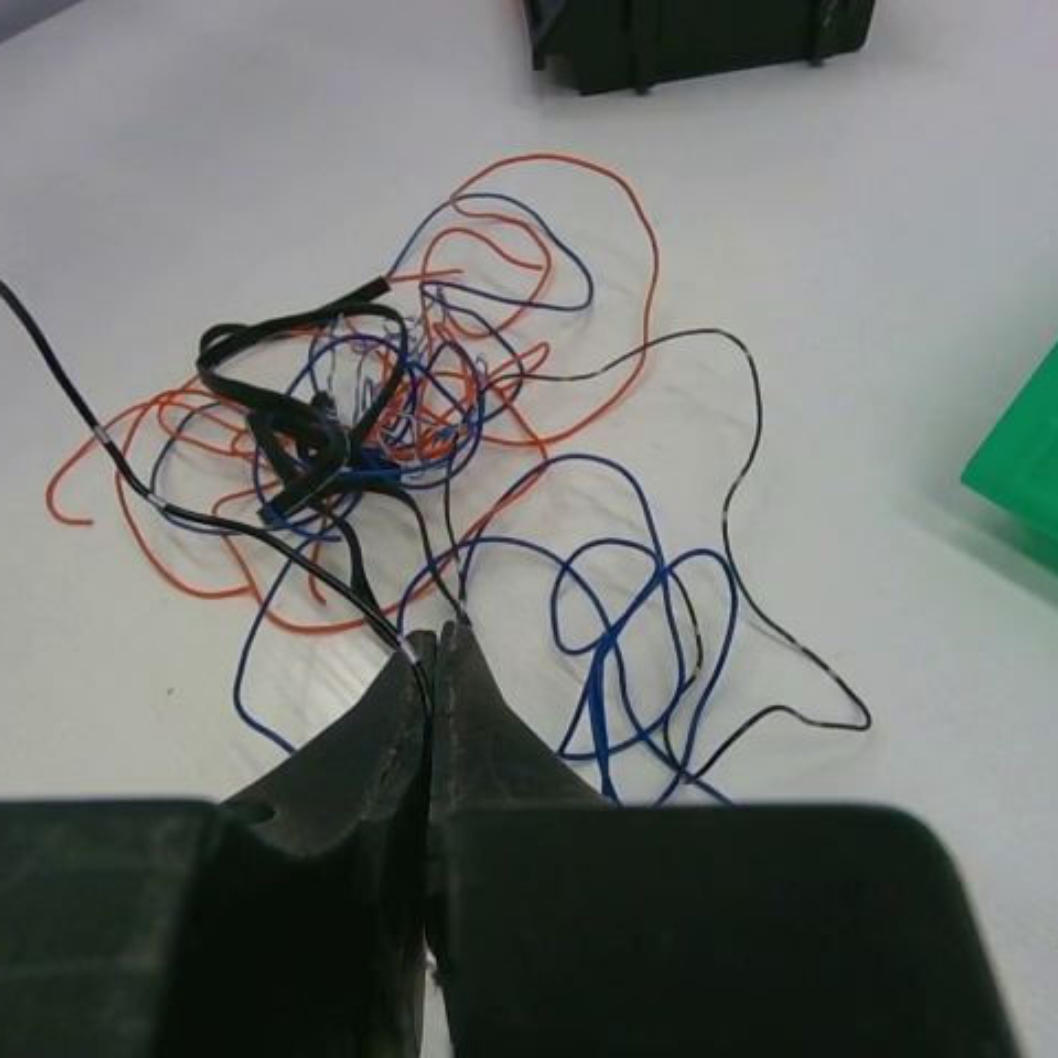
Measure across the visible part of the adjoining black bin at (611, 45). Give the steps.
True span ≈ 16.9 cm
Opposite edges: (532, 47), (860, 47)
Apparent span = 860 − 532 = 328 px
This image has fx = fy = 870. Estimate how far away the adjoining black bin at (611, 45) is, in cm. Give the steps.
Distance = focal length × true span ÷ apparent span = 870 × 16.9 ÷ 328 = 44.8 cm
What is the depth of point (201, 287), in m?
0.403
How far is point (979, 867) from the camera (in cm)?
22.3
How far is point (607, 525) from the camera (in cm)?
29.8
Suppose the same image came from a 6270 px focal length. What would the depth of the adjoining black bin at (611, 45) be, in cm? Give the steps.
Distance = focal length × true span ÷ apparent span = 6270 × 16.9 ÷ 328 = 323.1 cm
